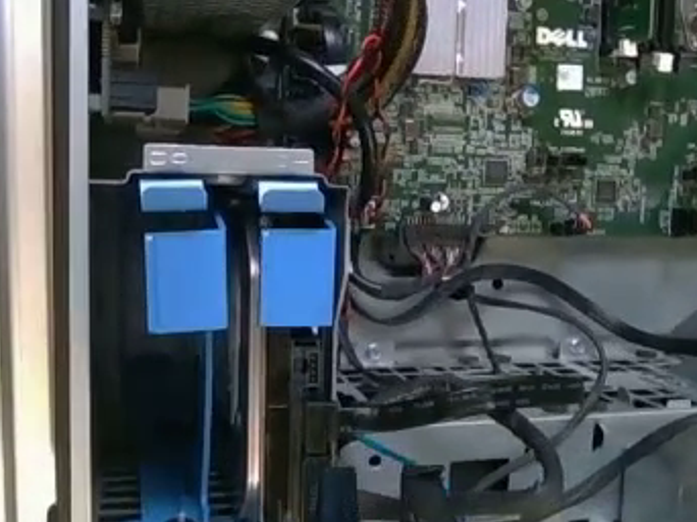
Farther one, the spot at pixel (477, 7) or the metal drive cage at (677, 500)?

The spot at pixel (477, 7)

Distance of the spot at pixel (520, 56) from camera < 6 inches? Yes or no?

No

How far from the camera would you say the spot at pixel (459, 143) is?

14.4 inches

